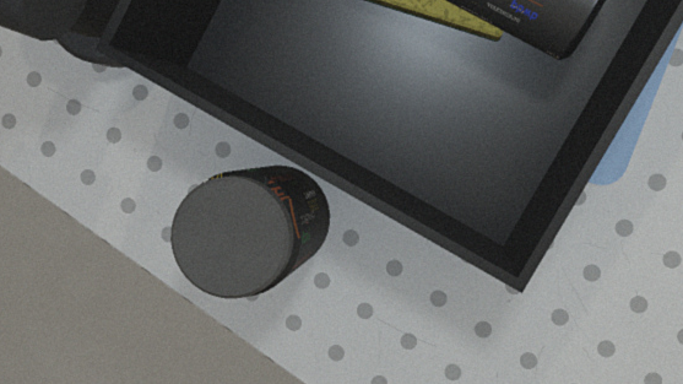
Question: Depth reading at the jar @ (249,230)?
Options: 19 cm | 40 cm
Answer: 40 cm

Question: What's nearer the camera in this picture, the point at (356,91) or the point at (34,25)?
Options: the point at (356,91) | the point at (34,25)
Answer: the point at (34,25)

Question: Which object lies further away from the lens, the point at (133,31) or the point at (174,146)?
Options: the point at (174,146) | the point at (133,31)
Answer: the point at (174,146)

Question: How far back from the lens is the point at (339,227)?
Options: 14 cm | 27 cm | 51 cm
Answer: 51 cm

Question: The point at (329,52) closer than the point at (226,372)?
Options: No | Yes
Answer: Yes

